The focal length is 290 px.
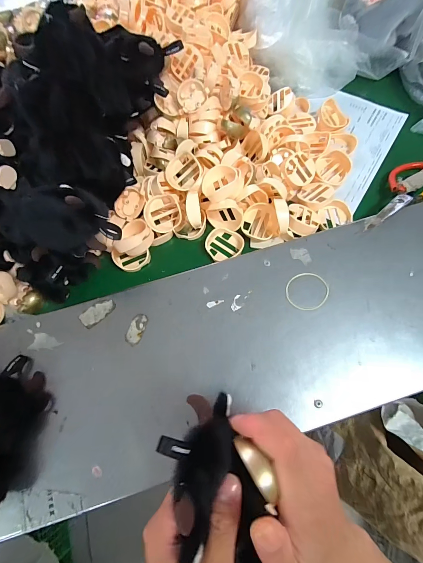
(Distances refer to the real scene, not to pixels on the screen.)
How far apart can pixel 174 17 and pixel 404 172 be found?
1.681ft

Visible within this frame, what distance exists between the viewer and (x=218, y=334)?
0.372 metres

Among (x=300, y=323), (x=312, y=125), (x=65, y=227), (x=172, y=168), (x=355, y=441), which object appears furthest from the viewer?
(x=355, y=441)

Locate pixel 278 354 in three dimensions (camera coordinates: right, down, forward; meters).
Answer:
(0.085, 0.093, 0.361)

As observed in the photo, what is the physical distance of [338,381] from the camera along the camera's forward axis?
1.143 feet

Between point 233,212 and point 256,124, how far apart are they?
160 mm

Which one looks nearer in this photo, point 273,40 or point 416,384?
point 416,384

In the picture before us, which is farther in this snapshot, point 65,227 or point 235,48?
point 235,48

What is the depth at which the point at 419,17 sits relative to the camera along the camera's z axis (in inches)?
19.69

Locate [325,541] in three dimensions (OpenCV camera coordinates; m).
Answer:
(0.080, 0.181, 0.199)

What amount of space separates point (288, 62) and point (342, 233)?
366mm

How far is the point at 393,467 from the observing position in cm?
54.5

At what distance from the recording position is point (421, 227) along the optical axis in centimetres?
42.1

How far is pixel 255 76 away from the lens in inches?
19.59

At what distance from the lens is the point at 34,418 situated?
1.119 ft

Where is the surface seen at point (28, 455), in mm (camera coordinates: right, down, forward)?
(-211, 200, 328)

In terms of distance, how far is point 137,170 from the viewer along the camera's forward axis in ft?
1.552

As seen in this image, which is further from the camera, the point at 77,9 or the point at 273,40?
the point at 273,40

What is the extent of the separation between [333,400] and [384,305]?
0.469 feet

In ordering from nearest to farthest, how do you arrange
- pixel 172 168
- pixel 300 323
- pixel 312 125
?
pixel 300 323, pixel 172 168, pixel 312 125

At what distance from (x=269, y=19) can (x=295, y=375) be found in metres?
0.641

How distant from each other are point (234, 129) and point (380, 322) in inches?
14.39

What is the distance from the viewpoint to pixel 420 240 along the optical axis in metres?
0.413
